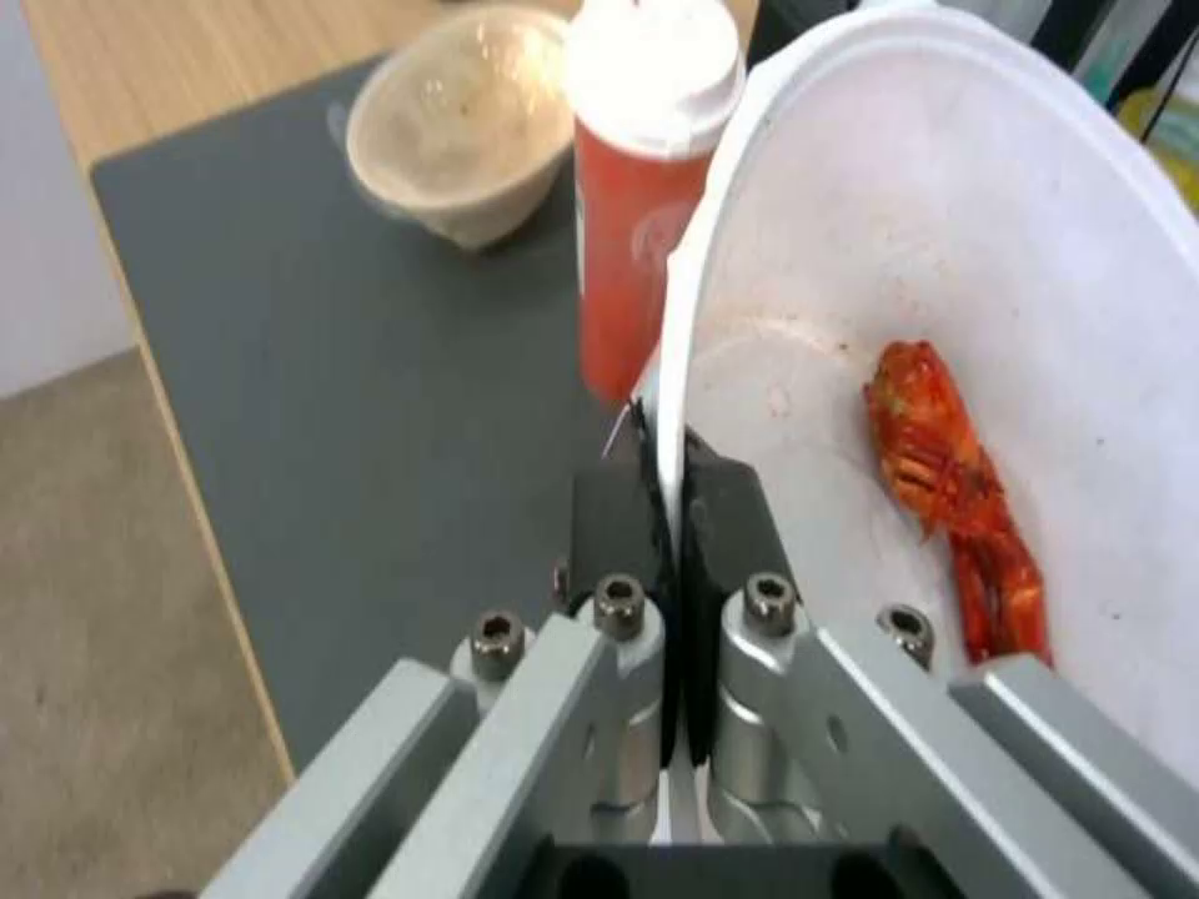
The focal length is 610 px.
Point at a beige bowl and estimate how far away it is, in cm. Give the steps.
Location: (460, 129)
Opposite edges: (375, 71), (564, 156)
Size in pixels = √((564 − 375)² + (156 − 71)²) = 207 px
Actual size ≈ 15.3 cm
Distance from the camera = focal length × actual size ÷ size in pixels = 610 × 15.3 ÷ 207 = 45.1 cm
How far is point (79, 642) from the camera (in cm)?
101.0
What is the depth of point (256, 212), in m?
0.471
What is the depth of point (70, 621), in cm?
102.2
